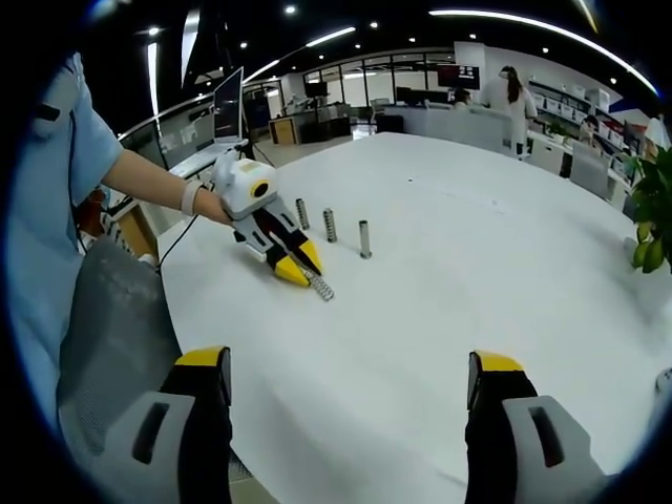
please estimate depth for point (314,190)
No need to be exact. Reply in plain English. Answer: About 535 millimetres from the camera.
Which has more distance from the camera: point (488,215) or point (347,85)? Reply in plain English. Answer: Point (347,85) is the farther one.
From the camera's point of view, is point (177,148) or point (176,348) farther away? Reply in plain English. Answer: Point (177,148) is the more distant one.
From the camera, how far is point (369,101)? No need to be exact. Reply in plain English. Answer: The camera is 4660 millimetres from point (369,101).
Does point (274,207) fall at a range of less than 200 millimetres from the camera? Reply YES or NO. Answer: NO
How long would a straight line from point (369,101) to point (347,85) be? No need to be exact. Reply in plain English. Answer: ~849 millimetres
